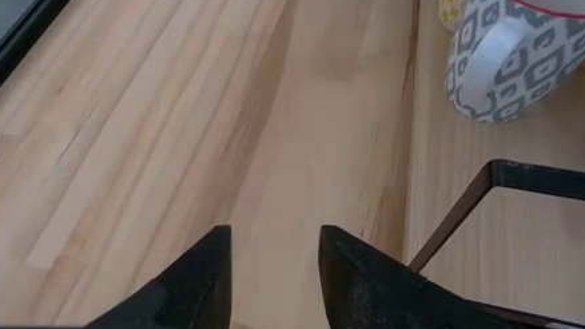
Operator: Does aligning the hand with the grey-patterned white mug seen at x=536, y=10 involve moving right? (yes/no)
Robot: yes
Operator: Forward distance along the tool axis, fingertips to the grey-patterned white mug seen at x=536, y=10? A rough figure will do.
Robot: 6in
